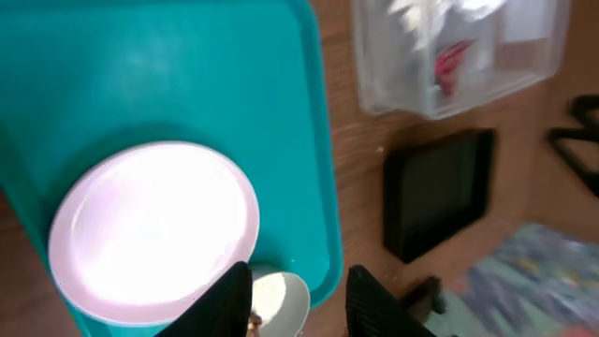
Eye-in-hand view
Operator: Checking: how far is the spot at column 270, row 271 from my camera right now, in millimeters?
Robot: Somewhere near 357 mm.
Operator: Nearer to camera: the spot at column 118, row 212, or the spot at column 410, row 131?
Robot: Pretty sure it's the spot at column 118, row 212.
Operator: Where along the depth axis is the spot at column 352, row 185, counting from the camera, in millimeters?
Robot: Approximately 446 mm.
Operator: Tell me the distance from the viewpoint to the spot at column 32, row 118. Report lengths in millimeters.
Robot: The depth is 235 mm.
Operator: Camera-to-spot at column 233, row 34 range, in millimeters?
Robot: Around 304 mm.
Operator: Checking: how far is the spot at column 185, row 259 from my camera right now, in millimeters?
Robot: About 321 mm.
